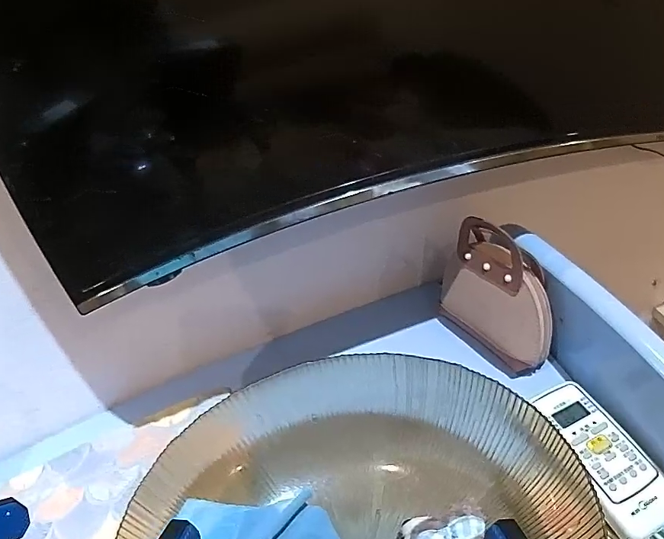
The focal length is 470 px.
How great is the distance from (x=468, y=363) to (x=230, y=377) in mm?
214

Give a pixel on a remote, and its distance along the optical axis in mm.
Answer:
(607, 459), 241 mm

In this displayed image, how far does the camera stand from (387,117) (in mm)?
273

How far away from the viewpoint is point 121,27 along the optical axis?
213 millimetres

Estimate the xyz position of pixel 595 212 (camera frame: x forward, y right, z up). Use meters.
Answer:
(0.479, 0.295, 0.083)

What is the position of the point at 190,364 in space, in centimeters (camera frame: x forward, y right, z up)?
(44.1, -13.9, -8.9)

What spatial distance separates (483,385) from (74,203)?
0.265m

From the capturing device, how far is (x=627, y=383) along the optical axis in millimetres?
258

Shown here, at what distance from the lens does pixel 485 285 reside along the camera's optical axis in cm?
35.3

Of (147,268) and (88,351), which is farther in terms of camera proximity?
(88,351)

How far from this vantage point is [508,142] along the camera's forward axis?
295 mm

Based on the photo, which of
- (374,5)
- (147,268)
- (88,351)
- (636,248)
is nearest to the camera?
(374,5)

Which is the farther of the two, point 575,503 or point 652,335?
point 652,335

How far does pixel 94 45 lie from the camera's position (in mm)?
213

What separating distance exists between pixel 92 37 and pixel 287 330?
32.2cm

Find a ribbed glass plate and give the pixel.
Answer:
[372, 397]

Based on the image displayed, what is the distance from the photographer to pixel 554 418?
282 millimetres

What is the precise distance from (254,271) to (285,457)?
0.174 meters

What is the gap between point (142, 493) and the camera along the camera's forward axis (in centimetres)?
24.4
